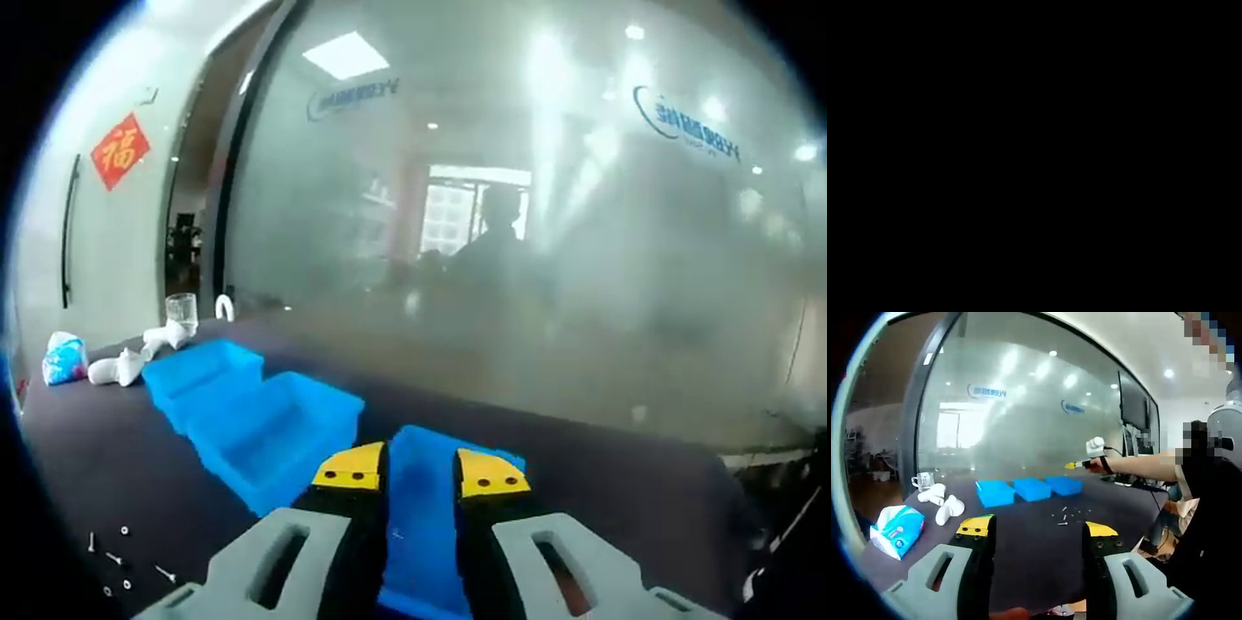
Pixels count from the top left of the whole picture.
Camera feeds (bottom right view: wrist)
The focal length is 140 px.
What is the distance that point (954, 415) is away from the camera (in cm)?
60.9

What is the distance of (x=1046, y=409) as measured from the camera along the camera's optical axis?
88.4 cm

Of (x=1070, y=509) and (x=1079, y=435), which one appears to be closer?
(x=1070, y=509)

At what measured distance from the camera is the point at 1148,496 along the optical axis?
51.8 cm

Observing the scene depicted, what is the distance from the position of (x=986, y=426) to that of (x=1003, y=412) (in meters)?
0.13

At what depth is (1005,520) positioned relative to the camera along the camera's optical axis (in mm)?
354

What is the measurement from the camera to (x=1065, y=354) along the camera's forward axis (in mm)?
906

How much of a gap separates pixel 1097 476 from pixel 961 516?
989 millimetres

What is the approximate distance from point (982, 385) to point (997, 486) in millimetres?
581

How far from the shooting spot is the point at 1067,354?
0.92 m

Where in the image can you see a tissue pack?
(895,532)

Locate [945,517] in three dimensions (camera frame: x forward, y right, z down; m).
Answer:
(0.272, -0.249, 0.144)

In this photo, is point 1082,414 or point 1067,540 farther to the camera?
point 1082,414

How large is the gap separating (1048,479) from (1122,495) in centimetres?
39.7

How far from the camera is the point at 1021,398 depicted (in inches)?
31.04

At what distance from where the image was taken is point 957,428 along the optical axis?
2.067ft

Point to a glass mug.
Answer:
(923, 480)

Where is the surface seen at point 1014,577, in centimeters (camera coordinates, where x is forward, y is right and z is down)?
(15.8, -4.1, 18.8)

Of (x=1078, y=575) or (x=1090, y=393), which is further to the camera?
(x=1090, y=393)
